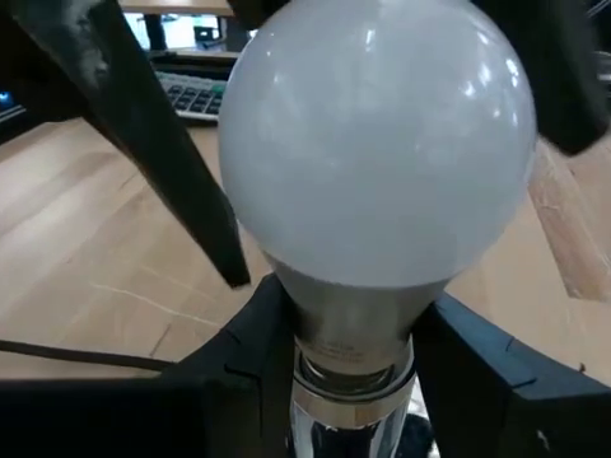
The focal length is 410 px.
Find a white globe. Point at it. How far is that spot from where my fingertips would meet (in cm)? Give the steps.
Where the fingertips would meet: at (356, 305), depth ≈ 11.0 cm
White globe: at (378, 134), depth ≈ 5.6 cm
Forward = object depth - fingertip depth = 5.6 - 11.0 = -5.4 cm
Right of the fingertips ≈ -0.2 cm
Down from the fingertips ≈ -3.2 cm
Distance = √(forward² + right² + down²) = √((-5.4)² + (-0.2)² + (-3.2)²) = 6.3 cm
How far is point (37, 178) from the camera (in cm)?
31.4
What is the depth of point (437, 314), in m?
0.085
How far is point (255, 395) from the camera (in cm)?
6.1
